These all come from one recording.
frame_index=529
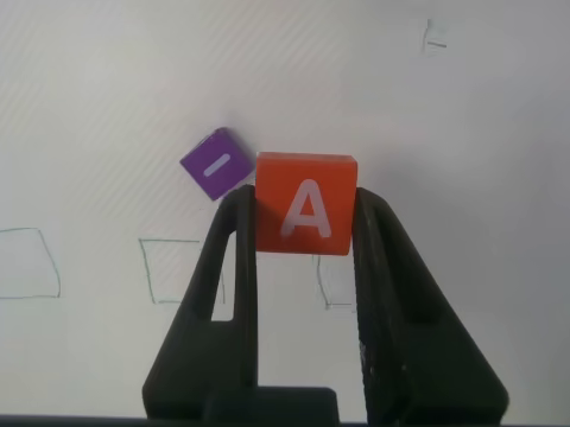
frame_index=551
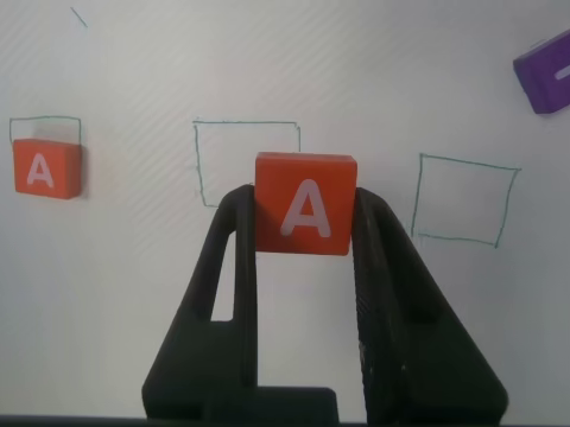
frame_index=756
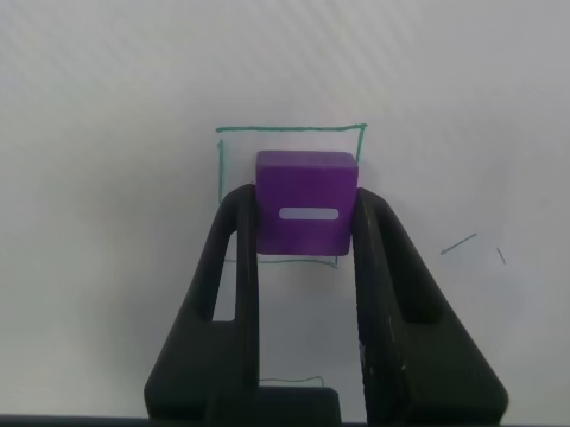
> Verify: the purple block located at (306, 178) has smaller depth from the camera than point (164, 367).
No
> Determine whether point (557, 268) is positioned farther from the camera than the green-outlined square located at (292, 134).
Yes
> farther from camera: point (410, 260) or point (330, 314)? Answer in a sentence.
Of point (410, 260) and point (330, 314), the more remote from the camera is point (330, 314).
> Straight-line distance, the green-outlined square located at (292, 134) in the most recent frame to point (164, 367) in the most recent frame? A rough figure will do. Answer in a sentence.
The real-world distance between the green-outlined square located at (292, 134) in the most recent frame and point (164, 367) in the most recent frame is approximately 8 cm.
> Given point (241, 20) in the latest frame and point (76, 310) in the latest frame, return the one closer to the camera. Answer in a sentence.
From the camera's viewpoint, the closer of point (241, 20) in the latest frame and point (76, 310) in the latest frame is point (241, 20) in the latest frame.
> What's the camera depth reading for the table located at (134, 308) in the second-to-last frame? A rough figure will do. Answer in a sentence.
The range from the camera to the table located at (134, 308) in the second-to-last frame is 24 cm.
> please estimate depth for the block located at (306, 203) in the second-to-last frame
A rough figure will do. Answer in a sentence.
From the lens, the block located at (306, 203) in the second-to-last frame is about 12 cm away.
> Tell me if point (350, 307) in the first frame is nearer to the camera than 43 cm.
Yes
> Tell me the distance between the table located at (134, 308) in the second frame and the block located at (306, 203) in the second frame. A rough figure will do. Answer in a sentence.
As the crow flies, the table located at (134, 308) in the second frame to the block located at (306, 203) in the second frame is 17 cm.
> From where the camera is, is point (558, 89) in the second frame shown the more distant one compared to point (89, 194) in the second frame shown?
No
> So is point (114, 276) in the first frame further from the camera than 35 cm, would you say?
No
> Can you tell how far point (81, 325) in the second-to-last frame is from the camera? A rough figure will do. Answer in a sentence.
As far as I can tell, point (81, 325) in the second-to-last frame is 25 cm from the camera.
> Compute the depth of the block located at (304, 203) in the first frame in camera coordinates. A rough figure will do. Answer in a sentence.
From where the picture was taken, the block located at (304, 203) in the first frame is about 12 cm away.
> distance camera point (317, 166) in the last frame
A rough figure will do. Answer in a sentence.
From where the picture was taken, point (317, 166) in the last frame is about 11 cm away.
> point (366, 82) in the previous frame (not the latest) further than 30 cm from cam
No
